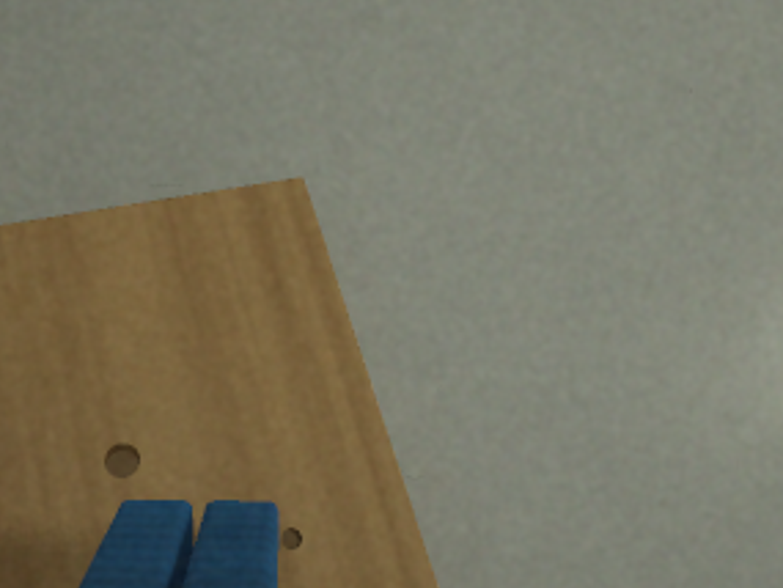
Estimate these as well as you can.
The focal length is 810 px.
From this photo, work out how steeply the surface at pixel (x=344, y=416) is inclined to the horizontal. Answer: 0°.
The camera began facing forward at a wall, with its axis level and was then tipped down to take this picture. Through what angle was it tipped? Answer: 61°.
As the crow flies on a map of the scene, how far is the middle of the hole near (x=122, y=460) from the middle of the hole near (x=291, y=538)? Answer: 4 cm.
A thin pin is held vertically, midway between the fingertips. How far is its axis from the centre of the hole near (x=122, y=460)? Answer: 3 cm.
